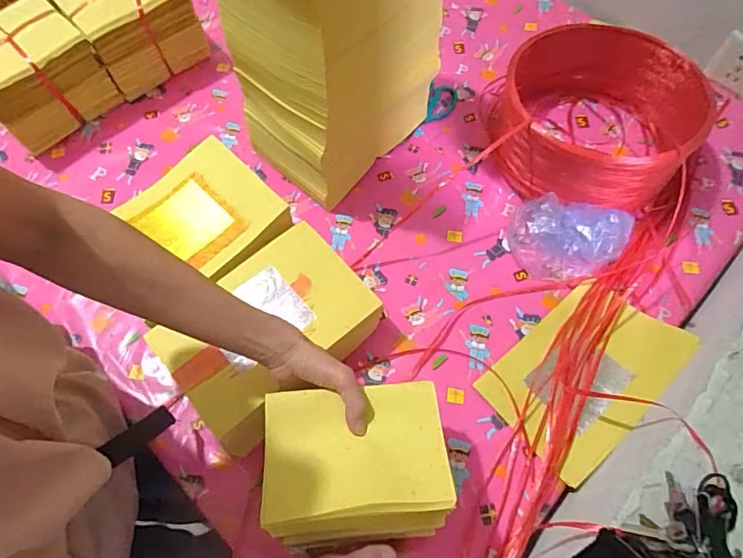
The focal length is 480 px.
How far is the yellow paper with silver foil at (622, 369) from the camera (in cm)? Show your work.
Endpoints: (561, 480), (700, 340)
Real size ≈ 24.1 cm
Size in pixels = √((700 − 561)² + (480 − 340)²) = 197 px
Distance = focal length × real size / size in pixels = 480 × 24.1 / 197 = 58.7 cm
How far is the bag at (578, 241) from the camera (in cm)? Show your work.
Endpoints: (505, 232), (632, 232)
Real size ≈ 17.1 cm
Size in pixels = 632 − 505 = 127 px
Distance = focal length × real size / size in pixels = 480 × 17.1 / 127 = 64.6 cm
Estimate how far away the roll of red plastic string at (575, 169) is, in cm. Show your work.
Endpoints: (491, 117), (716, 117)
Real size ≈ 32.1 cm
Size in pixels = 716 − 491 = 225 px
Distance = focal length × real size / size in pixels = 480 × 32.1 / 225 = 68.5 cm
